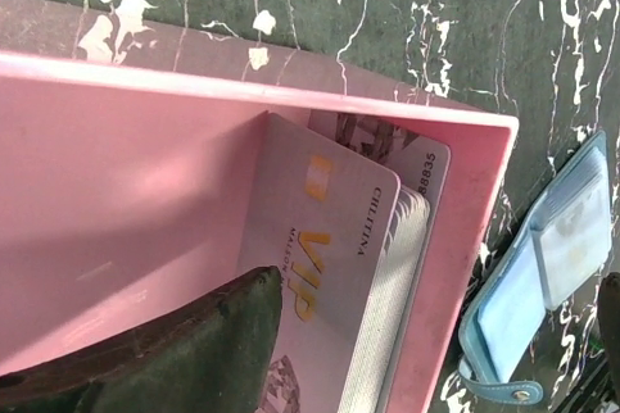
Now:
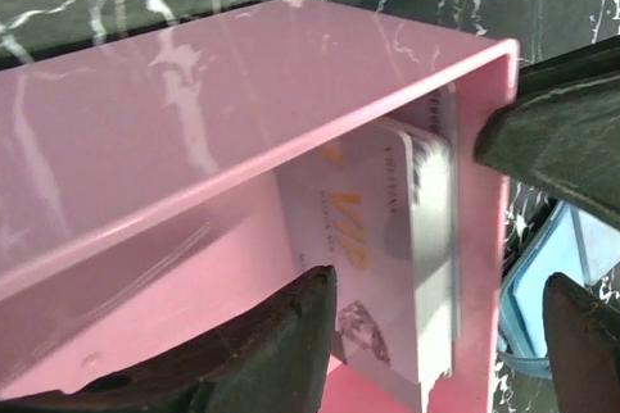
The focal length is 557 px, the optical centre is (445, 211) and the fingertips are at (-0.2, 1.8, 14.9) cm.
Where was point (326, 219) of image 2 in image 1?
[286, 260]
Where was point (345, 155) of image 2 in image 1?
[330, 192]
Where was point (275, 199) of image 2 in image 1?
[242, 232]
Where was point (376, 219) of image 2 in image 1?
[339, 263]
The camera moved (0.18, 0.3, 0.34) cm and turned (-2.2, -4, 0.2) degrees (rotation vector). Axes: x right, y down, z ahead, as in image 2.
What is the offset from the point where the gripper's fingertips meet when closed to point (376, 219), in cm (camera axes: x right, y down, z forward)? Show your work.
In image 1: (339, 263)
Lens distortion: too large to triangulate
Depth by eye ≈ 13.9 cm
Right of the camera = (x - centre x) · depth / focal length = (376 - 445) · 13.9 / 557 = -1.7 cm
Down from the camera = (y - centre y) · depth / focal length = (219 - 211) · 13.9 / 557 = 0.2 cm
From the fingertips = (right, down, depth) - fingertips = (-1.7, 0.2, 13.9) - (-0.2, 1.8, 14.9) = (-1.5, -1.6, -1.0) cm
Between the fingers? maybe
